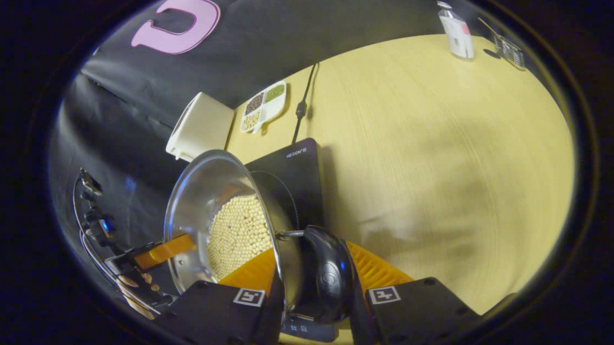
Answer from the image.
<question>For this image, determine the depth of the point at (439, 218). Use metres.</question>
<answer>0.162</answer>
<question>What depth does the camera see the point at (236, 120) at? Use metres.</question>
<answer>0.519</answer>
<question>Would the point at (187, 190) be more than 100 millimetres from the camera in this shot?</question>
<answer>Yes</answer>
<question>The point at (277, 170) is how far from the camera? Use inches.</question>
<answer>10.3</answer>
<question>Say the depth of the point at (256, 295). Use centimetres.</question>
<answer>6.2</answer>
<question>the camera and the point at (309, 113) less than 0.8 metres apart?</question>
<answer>Yes</answer>
